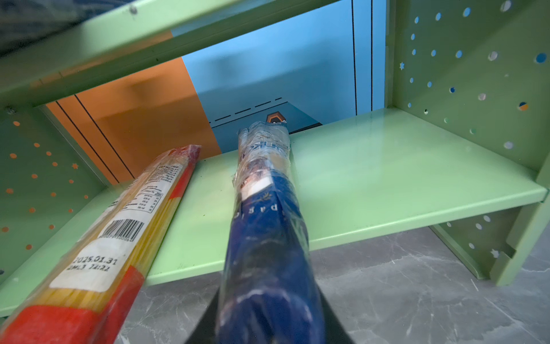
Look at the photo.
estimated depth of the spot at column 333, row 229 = 15 centimetres.
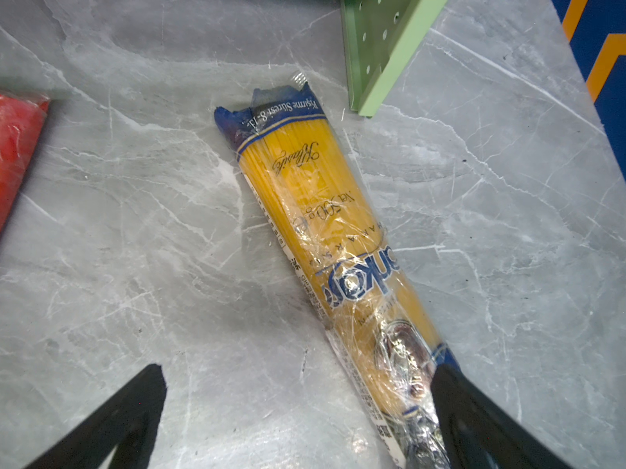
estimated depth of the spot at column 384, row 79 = 17 centimetres.
